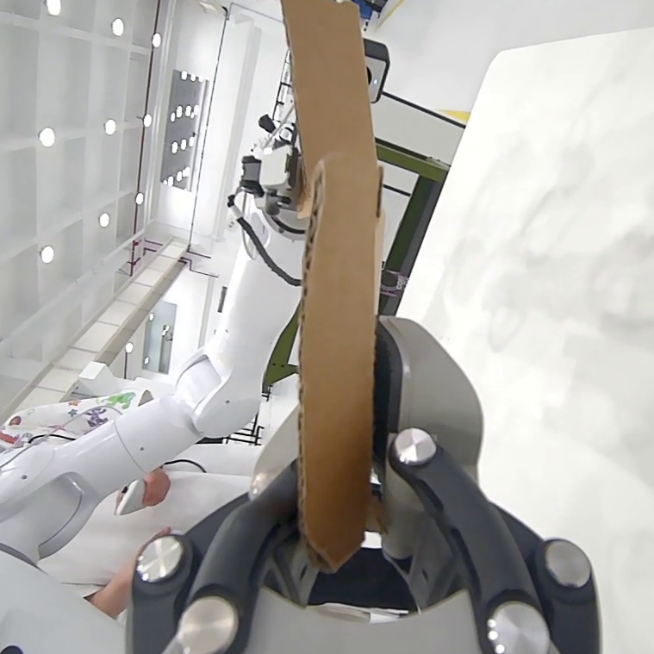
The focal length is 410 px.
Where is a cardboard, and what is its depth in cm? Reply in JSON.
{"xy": [341, 409], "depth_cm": 8.5}
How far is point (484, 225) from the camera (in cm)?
49.1
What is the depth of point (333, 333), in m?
0.084
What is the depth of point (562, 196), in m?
0.369
